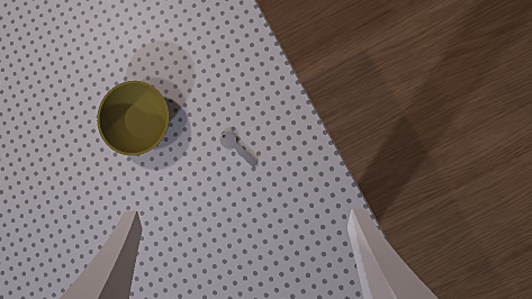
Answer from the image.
[request] Are my finger tips less than 200 millimetres off from the bowl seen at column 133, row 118?
1: Yes 2: No
[reply] 2
[request] right of the claw: point column 143, row 290?
1: Yes 2: No
[reply] 2
[request] On which side, left or right, of the fingers is point column 141, row 21?
1: right 2: left
[reply] 2
